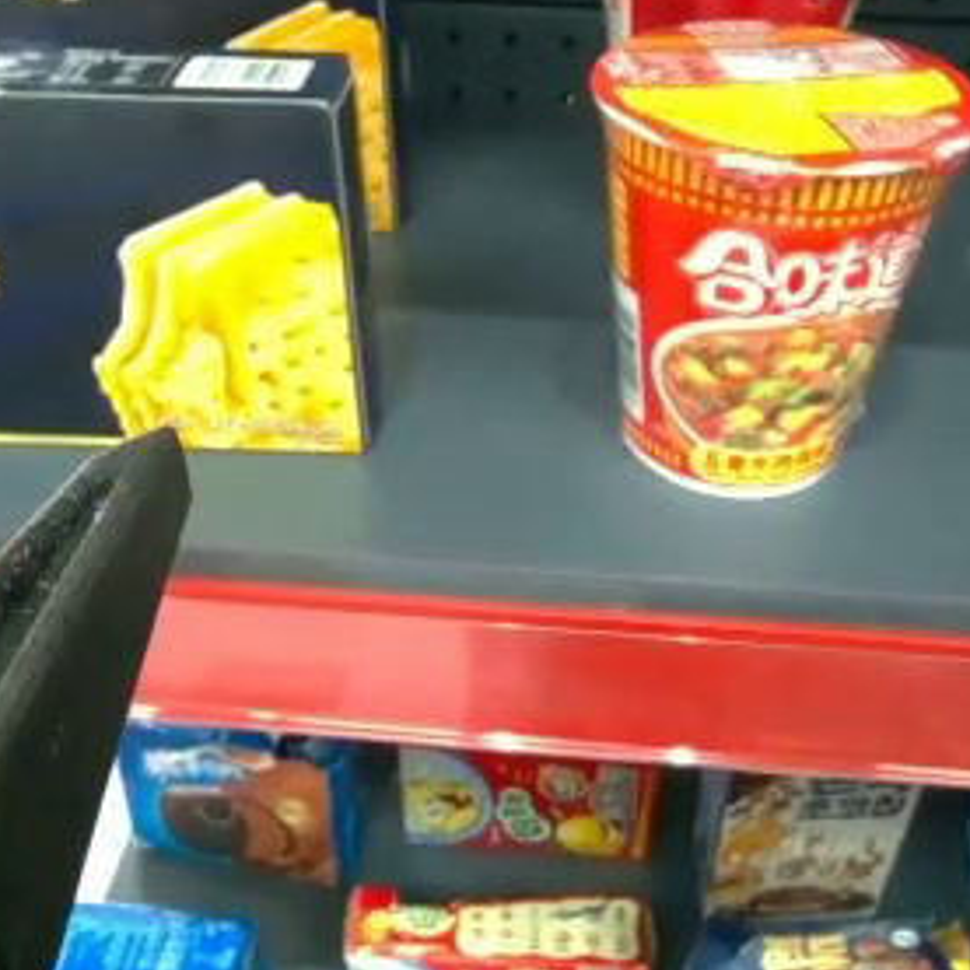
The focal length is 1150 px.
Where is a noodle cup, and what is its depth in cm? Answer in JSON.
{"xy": [782, 246], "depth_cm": 25.0}
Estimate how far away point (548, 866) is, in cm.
66.2
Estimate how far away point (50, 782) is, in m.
0.092
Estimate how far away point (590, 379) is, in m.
0.346
